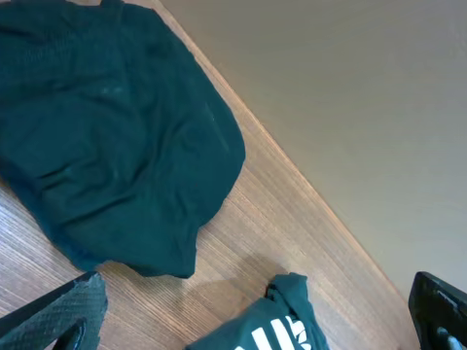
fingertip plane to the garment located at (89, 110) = 9 inches
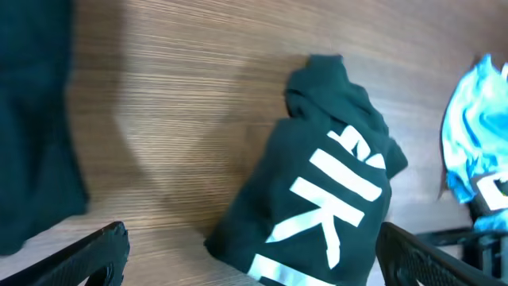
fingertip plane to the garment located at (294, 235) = 3 inches
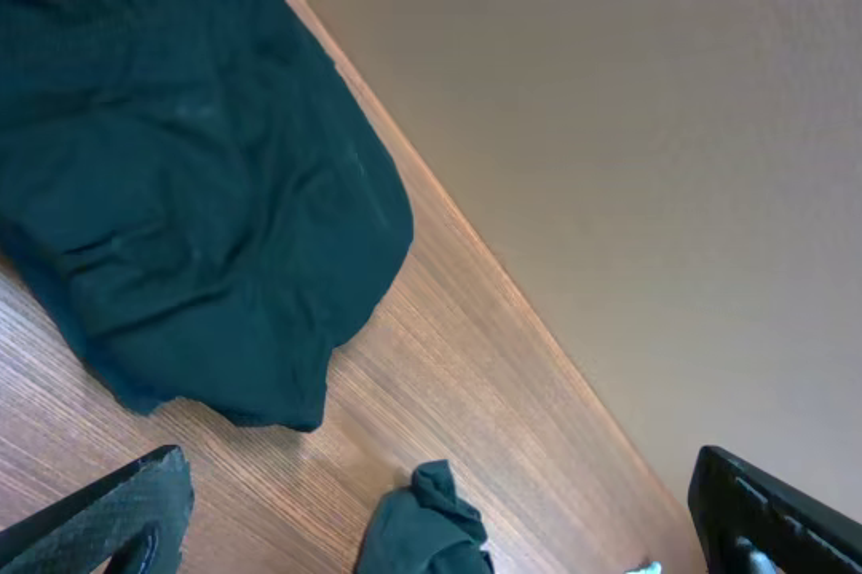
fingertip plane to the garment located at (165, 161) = 9 inches
